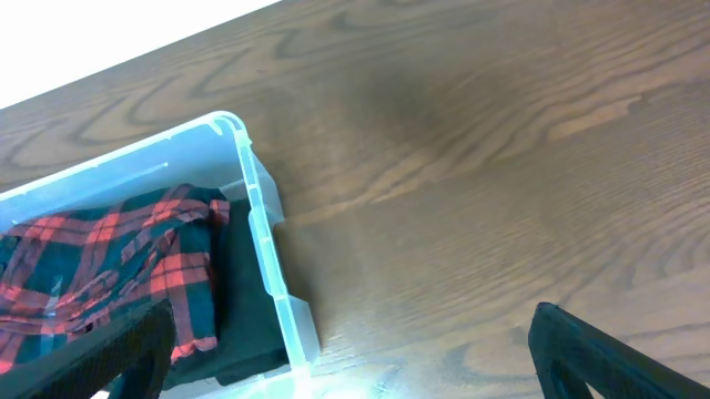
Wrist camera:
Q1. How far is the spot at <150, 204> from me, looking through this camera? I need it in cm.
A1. Close to 40.1 cm.

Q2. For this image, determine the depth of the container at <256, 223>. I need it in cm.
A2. Estimated at 31.2 cm.

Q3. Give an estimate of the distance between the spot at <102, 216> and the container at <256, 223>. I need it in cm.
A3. roughly 22.9 cm

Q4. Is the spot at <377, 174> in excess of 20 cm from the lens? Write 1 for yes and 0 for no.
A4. 1

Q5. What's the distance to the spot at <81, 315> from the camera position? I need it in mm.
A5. Its depth is about 381 mm.

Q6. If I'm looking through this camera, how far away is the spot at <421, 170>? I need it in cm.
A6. Roughly 44.2 cm from the viewpoint.

